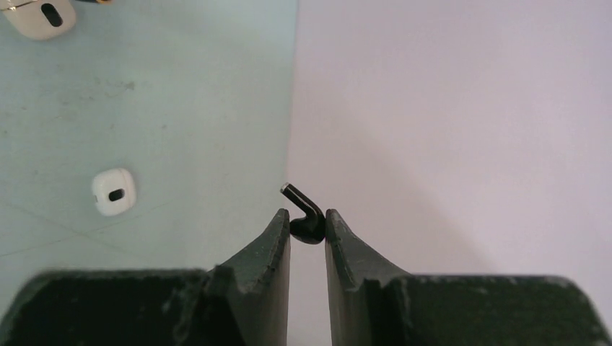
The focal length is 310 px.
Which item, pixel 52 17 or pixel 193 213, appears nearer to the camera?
pixel 52 17

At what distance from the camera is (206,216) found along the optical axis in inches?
21.08

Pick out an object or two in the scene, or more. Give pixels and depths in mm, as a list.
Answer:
- small white case (115, 192): 350 mm
- table (180, 108): 454 mm

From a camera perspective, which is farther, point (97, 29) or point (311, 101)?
point (311, 101)

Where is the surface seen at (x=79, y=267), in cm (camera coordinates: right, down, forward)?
(-25.9, 10.7, 34.7)

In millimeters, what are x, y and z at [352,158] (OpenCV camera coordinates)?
(102, -34, 729)

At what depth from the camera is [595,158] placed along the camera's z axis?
54.7 centimetres

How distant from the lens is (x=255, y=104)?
0.631 meters

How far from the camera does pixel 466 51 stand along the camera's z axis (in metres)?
0.614

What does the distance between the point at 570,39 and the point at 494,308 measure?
2.360 feet

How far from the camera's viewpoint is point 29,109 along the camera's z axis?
0.287 metres

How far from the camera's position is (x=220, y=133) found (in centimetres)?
54.4

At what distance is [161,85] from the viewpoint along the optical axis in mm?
418

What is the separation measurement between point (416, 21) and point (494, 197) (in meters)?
0.398

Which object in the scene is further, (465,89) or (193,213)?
(465,89)

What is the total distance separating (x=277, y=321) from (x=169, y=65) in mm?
441

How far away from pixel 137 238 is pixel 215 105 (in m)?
0.242

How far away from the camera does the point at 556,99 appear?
1.833 feet
